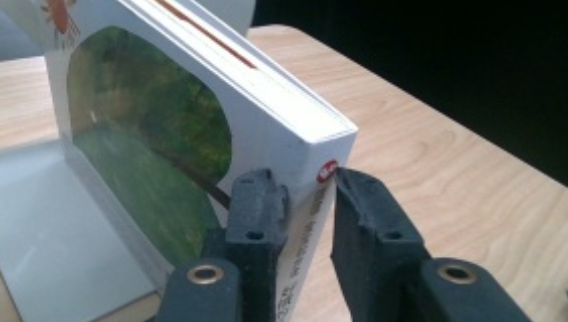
The range offset of the metal rack located at (33, 230) beyond point (448, 266) is 5.5 in.
Of point (254, 147) and the white book located at (164, 131), the shallower in depth is point (254, 147).
As the crow flies, point (375, 103) to the white book located at (164, 131) is 11.5 in.
